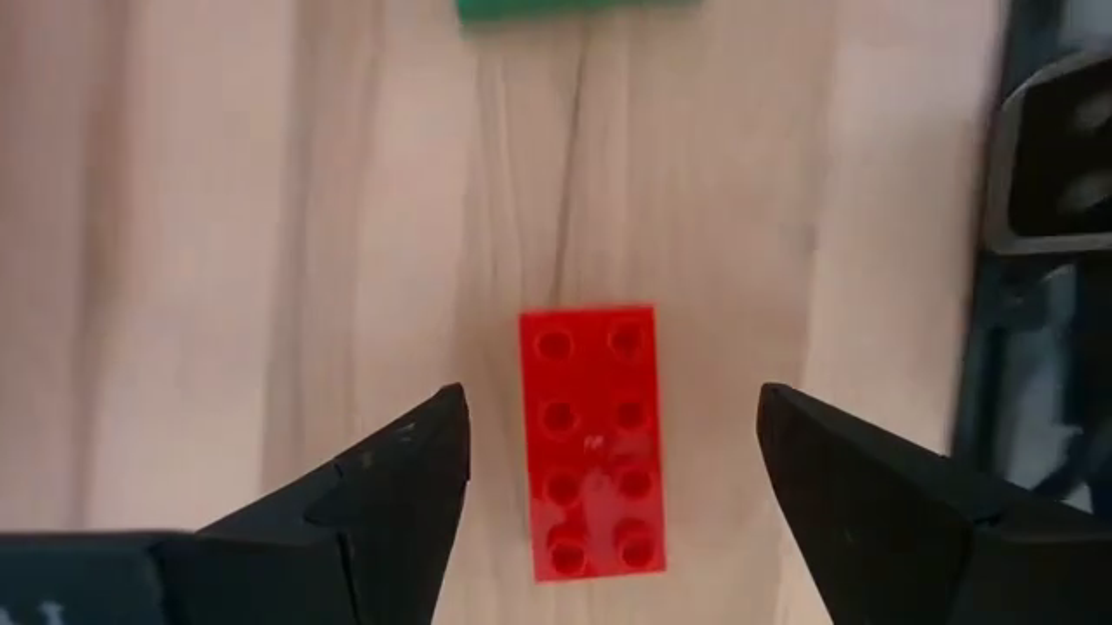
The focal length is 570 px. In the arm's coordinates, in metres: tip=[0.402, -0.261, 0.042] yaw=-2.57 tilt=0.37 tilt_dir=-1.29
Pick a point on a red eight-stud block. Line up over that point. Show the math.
Red eight-stud block: at (591, 441)
Spot straight below the gripper: (600, 405)
Offset right in the picture ≈ -0.002 m
Offset up in the picture ≈ -0.008 m
Picture right, in the arm's axes = (cos(yaw), sin(yaw)) = (cos(-2.57), sin(-2.57)) = (-0.841, -0.541)
Picture up, in the arm's axes = (-sin(yaw), cos(yaw)) = (0.541, -0.841)
Move = offset right · picture right + offset up · picture up = -0.002 · (-0.841, -0.541) + (-0.008) · (0.541, -0.841) = (-0.003, 0.008) m
Target = tip + move = (0.402, -0.261) + (-0.003, 0.008) = (0.399, -0.253) m
Length of the move = √((-0.003)² + 0.008²) = 0.009 m
Lined up before moving (within 0.02 m)? 0.009 < 0.02, so yes
